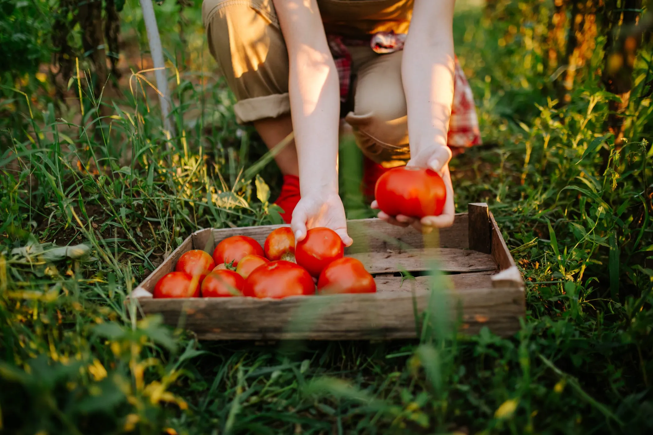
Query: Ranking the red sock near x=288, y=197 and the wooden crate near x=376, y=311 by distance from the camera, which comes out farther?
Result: the red sock
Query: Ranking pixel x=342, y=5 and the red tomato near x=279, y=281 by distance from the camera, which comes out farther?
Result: pixel x=342, y=5
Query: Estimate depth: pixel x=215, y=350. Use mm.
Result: 760 millimetres
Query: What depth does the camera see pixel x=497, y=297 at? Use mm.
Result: 669 millimetres
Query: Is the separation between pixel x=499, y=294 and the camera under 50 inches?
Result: yes
